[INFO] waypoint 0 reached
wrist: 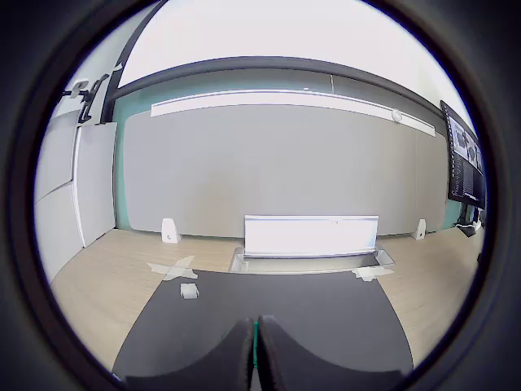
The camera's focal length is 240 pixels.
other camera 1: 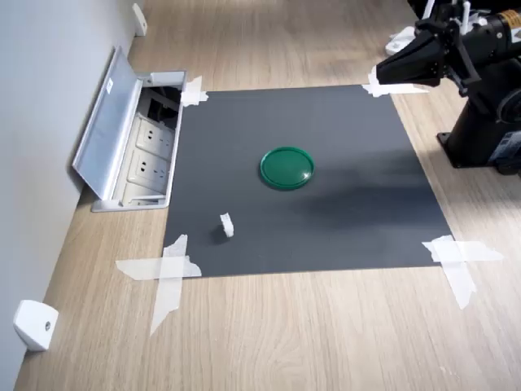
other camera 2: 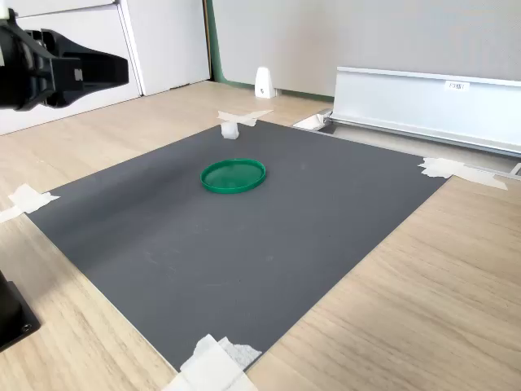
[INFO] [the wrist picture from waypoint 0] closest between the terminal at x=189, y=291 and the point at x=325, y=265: terminal at x=189, y=291
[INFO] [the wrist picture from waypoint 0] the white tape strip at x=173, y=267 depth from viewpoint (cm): 40.7
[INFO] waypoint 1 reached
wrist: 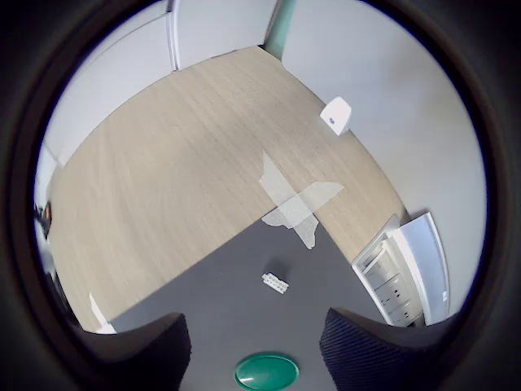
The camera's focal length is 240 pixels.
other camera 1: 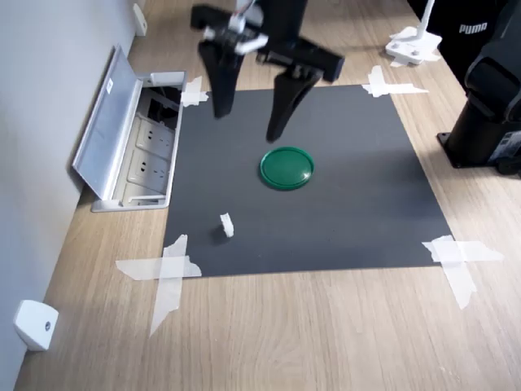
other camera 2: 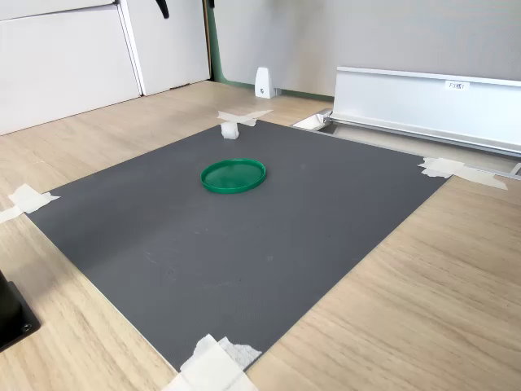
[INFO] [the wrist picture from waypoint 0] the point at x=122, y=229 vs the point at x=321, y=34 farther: point at x=122, y=229
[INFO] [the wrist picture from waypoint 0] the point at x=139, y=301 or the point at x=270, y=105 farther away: point at x=270, y=105
